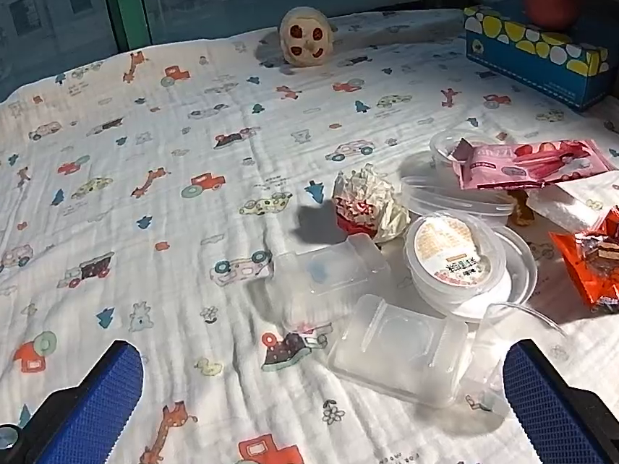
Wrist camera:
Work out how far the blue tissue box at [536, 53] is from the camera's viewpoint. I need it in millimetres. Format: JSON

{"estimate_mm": 505}

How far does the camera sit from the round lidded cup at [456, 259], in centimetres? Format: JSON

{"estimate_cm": 28.6}

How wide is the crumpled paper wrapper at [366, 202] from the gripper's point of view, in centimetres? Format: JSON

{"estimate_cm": 4.8}

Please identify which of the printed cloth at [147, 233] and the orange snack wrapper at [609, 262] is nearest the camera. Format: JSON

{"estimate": "orange snack wrapper"}

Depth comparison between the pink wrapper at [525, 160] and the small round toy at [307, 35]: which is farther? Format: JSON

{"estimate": "small round toy"}

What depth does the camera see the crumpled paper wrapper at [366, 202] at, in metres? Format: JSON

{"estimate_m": 0.329}

